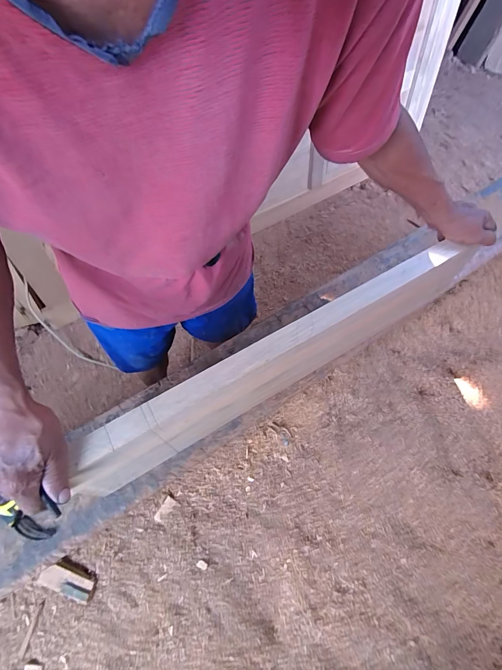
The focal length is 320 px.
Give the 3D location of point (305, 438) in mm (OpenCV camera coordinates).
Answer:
(127, 242, 750)

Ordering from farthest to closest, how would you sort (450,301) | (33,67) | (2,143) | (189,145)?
(450,301) > (189,145) > (2,143) > (33,67)

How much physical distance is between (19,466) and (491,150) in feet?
9.476

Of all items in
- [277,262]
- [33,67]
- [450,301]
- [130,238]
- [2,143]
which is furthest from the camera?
[277,262]

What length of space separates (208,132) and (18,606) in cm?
96.9

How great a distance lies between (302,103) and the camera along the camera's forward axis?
0.905ft

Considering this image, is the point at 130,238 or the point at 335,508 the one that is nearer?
the point at 130,238

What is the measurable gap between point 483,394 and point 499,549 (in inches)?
13.35

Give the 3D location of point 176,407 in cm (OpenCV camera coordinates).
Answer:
(-10.3, 10.0, 44.3)

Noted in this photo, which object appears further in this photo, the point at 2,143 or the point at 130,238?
the point at 130,238

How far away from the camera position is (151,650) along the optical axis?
600 millimetres

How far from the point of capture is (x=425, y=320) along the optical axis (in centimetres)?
93.6

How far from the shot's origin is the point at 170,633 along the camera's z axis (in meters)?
0.603

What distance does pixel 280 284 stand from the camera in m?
1.536

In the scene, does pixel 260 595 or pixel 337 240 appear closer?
pixel 260 595

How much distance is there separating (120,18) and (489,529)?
933 millimetres

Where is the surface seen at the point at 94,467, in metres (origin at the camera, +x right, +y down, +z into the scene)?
(-0.206, 0.175, 0.422)

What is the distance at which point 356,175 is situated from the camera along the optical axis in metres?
1.865

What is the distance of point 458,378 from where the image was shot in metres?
0.846

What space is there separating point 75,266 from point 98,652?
745 mm

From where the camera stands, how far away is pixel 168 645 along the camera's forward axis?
1.950 feet

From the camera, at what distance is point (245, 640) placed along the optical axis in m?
0.591

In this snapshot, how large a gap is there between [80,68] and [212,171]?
118 millimetres
